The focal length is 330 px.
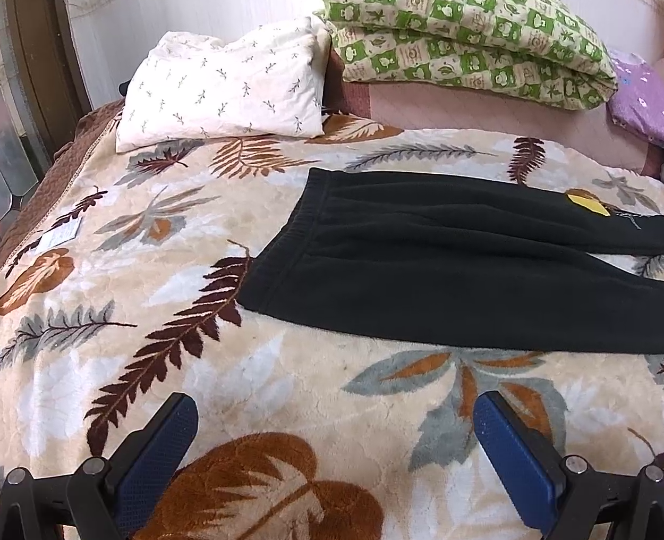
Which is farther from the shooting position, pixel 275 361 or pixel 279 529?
pixel 275 361

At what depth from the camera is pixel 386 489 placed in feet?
0.48

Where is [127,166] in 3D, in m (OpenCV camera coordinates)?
(-0.378, -0.201, 0.504)

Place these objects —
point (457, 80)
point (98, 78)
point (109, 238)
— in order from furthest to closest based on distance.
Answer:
point (98, 78), point (457, 80), point (109, 238)

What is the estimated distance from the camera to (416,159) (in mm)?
437

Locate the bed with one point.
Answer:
(298, 387)

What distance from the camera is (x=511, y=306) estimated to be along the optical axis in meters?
0.23

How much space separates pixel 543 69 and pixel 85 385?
27.86 inches

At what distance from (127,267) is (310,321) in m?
0.21

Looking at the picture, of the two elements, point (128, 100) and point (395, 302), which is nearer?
point (395, 302)

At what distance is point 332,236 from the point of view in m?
0.28

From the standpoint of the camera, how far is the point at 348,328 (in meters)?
0.23

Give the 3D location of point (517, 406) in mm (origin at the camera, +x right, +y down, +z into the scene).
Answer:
(124, 88, 178)

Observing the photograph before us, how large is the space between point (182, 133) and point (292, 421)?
494mm

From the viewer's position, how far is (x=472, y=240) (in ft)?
0.90

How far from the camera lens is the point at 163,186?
427mm

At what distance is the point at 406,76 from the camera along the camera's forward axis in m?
0.47

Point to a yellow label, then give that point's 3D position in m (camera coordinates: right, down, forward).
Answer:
(587, 201), at (0.359, -0.106, 0.352)

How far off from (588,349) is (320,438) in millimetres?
224
